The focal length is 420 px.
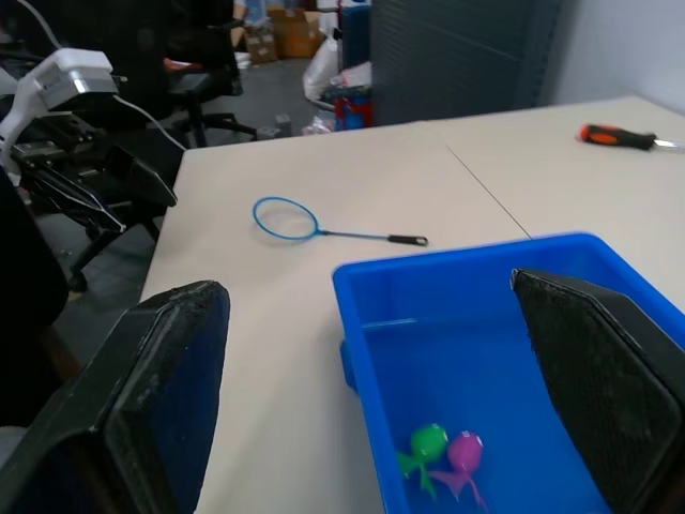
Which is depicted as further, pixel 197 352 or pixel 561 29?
pixel 561 29

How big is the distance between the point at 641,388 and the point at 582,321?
15 millimetres

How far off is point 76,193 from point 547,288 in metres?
0.379

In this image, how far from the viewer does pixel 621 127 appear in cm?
65.9

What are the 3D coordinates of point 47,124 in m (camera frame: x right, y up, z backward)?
(-0.244, 0.107, -0.344)

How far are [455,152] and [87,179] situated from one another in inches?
18.47

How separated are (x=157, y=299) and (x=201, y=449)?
0.028m

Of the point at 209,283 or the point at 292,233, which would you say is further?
the point at 292,233

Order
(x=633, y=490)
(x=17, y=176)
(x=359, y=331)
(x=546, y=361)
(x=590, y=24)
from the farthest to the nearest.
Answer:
(x=590, y=24)
(x=17, y=176)
(x=359, y=331)
(x=546, y=361)
(x=633, y=490)

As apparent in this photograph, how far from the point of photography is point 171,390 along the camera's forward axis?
0.204 ft

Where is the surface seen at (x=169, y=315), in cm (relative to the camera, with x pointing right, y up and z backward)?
(-3.0, -1.1, -7.2)

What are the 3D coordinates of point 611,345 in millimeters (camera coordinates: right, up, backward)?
(43, -15, -66)

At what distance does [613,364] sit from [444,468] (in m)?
0.205

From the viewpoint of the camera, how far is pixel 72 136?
0.352 meters

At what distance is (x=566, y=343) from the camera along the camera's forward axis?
7.9 cm

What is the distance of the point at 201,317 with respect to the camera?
7.6cm

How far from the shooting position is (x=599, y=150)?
0.599 meters

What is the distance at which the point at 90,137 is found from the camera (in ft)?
1.186

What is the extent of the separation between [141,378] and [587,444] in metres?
0.075

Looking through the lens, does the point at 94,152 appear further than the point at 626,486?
Yes

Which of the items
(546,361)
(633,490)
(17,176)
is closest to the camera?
(633,490)

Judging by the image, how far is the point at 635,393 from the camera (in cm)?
6.1

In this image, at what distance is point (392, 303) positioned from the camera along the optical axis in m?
0.313
